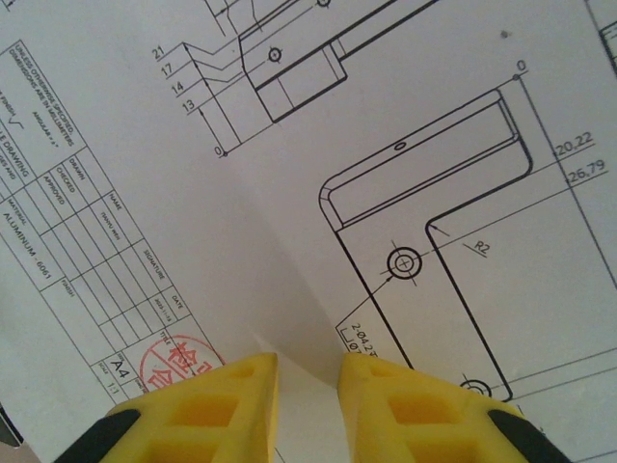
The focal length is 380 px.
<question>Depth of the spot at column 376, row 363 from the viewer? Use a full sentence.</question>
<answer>The picture puts the spot at column 376, row 363 at a depth of 8.2cm.</answer>
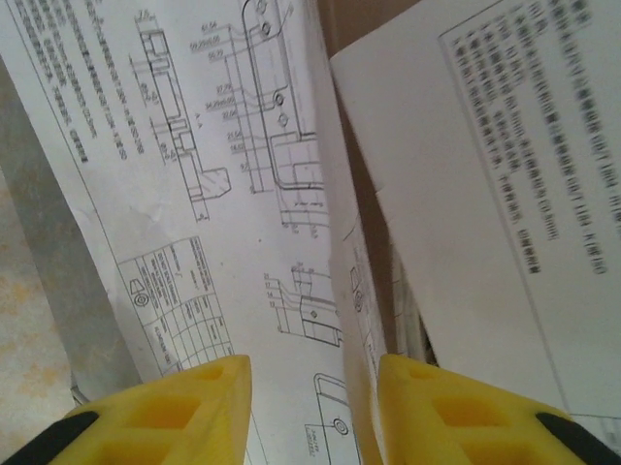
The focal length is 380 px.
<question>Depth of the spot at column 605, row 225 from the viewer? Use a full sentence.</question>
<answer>The picture puts the spot at column 605, row 225 at a depth of 9.0cm.</answer>
